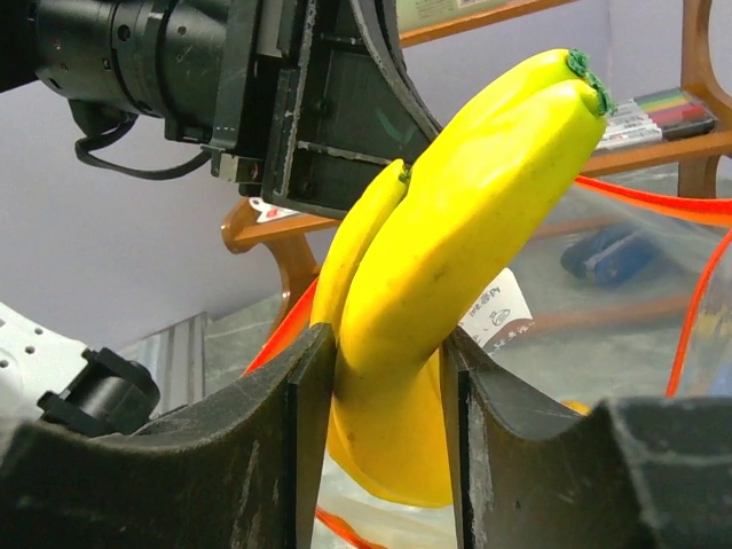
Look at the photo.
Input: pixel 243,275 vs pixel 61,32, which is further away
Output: pixel 243,275
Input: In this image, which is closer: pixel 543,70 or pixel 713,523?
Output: pixel 713,523
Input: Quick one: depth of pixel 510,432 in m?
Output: about 0.064 meters
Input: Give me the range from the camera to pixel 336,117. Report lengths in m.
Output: about 0.185 meters
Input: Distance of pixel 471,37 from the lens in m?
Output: about 0.685 meters
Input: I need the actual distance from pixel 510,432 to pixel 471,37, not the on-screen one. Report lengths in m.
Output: about 0.727 meters
